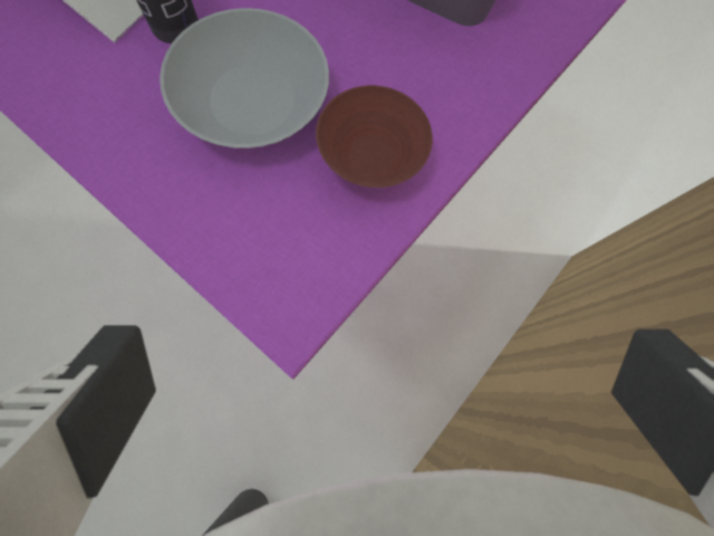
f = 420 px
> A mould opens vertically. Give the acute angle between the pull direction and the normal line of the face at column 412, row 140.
48 deg
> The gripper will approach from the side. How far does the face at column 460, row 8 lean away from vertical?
0 deg
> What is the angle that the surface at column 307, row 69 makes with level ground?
46 deg
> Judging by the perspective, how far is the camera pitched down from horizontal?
74 deg
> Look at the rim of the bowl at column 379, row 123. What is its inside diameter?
94 millimeters
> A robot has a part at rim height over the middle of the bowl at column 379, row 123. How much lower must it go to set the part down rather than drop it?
31 millimeters
